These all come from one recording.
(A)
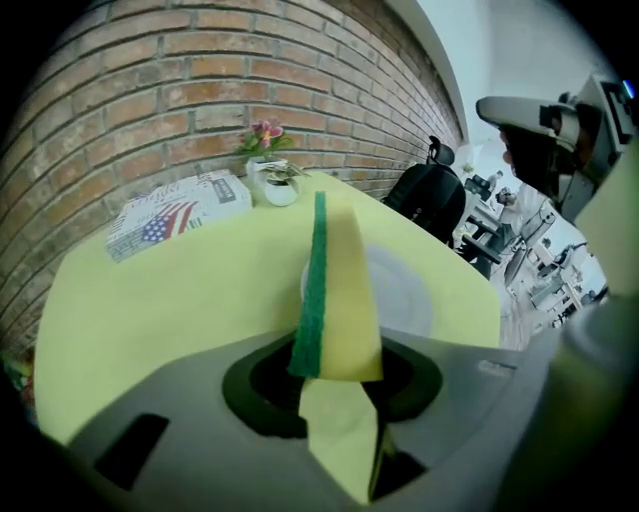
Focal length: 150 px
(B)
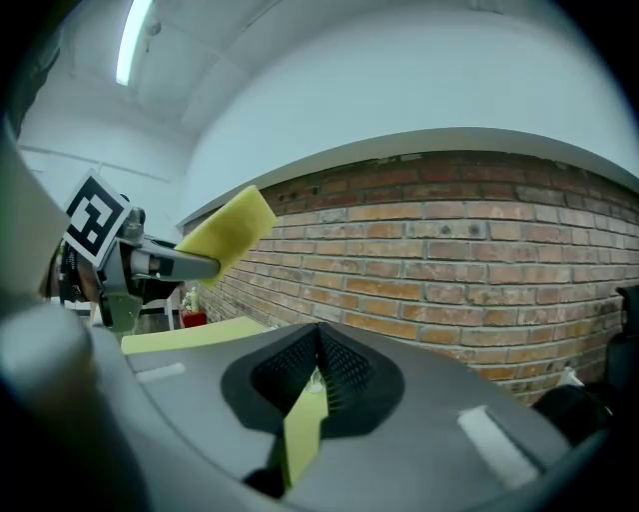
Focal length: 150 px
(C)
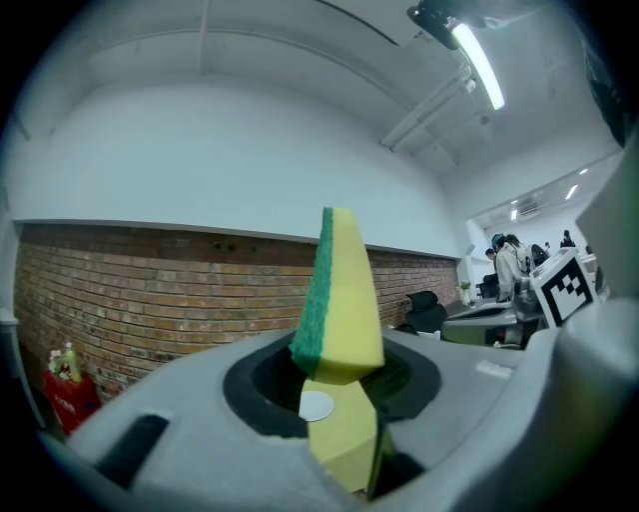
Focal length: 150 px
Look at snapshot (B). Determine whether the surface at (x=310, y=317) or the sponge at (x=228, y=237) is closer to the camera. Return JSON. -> {"estimate": "sponge at (x=228, y=237)"}
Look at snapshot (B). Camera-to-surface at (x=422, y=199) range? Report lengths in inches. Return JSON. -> {"estimate_in": 15.0}
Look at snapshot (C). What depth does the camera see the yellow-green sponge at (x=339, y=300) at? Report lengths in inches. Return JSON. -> {"estimate_in": 3.5}
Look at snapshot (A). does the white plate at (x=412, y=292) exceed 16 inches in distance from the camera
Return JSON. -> {"estimate": false}
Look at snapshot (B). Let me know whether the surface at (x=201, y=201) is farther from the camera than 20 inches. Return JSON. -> {"estimate": true}
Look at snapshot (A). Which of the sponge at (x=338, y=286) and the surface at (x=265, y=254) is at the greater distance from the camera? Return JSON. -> {"estimate": "surface at (x=265, y=254)"}
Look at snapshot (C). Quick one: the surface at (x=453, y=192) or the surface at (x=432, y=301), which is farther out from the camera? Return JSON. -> {"estimate": "surface at (x=453, y=192)"}
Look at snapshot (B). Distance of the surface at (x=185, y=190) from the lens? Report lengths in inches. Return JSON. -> {"estimate_in": 58.7}
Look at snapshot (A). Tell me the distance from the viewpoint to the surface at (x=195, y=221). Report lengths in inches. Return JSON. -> {"estimate_in": 7.4}
